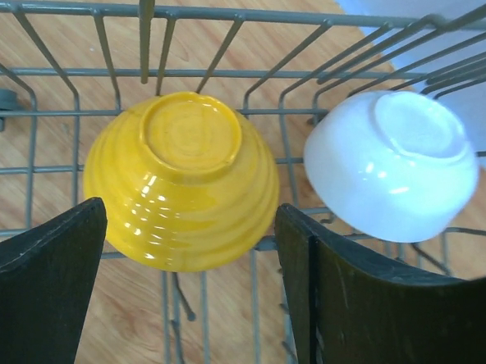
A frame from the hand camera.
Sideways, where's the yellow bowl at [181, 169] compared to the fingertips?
0.5 centimeters to the left
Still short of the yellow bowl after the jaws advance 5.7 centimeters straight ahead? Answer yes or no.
no
